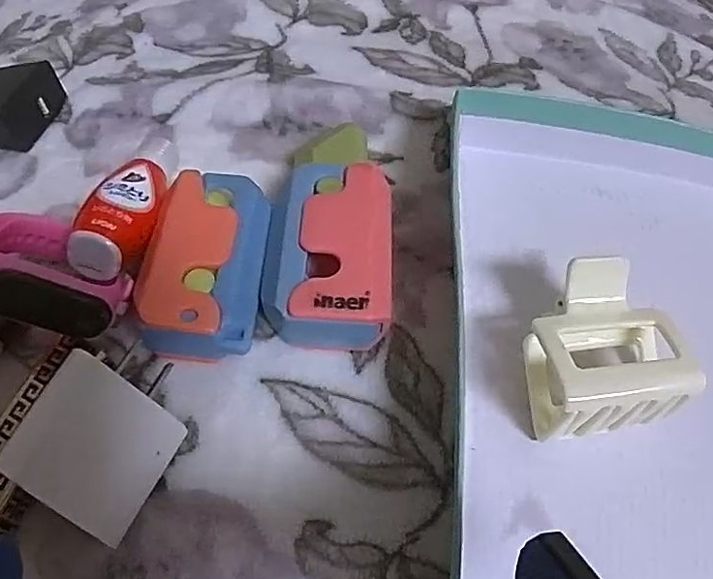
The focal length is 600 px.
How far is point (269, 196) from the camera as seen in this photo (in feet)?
0.78

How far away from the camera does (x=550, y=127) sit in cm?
24.1

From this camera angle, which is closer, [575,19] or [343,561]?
[343,561]

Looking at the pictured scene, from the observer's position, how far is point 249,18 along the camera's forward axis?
0.31m

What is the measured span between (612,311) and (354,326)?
3.30 inches

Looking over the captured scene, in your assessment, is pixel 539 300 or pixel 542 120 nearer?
pixel 539 300

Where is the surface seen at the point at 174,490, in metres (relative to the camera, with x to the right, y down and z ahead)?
(-0.054, 0.061, 0.168)

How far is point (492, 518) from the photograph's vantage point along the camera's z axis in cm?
16.4

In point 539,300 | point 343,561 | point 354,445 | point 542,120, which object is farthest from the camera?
point 542,120

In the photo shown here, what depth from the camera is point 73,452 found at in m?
0.14

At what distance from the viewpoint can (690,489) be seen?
0.555 feet

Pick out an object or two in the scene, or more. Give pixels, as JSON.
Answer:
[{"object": "teal-rimmed tray", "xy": [452, 450]}]

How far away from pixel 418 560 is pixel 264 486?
2.01 inches

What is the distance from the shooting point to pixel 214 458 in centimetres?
17.5

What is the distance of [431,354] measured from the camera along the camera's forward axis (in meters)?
0.20

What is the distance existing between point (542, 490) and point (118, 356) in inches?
5.78

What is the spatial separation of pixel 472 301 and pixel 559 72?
0.17 m

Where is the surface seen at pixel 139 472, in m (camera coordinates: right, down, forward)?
(-0.059, 0.050, 0.151)
